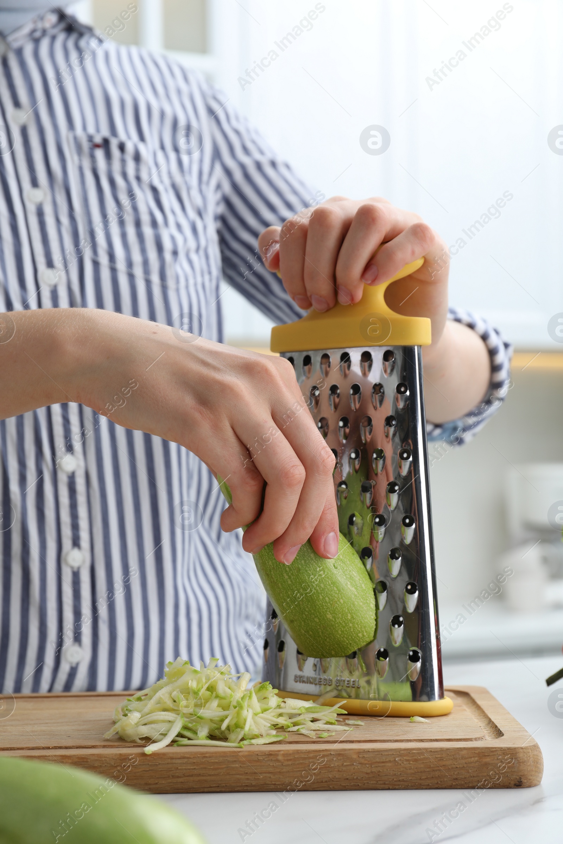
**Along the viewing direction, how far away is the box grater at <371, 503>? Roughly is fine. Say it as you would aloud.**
Twenty-four inches.

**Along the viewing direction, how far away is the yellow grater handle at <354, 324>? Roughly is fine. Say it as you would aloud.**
Twenty-three inches.

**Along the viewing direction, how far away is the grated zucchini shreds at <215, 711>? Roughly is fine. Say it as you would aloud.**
Twenty-one inches.

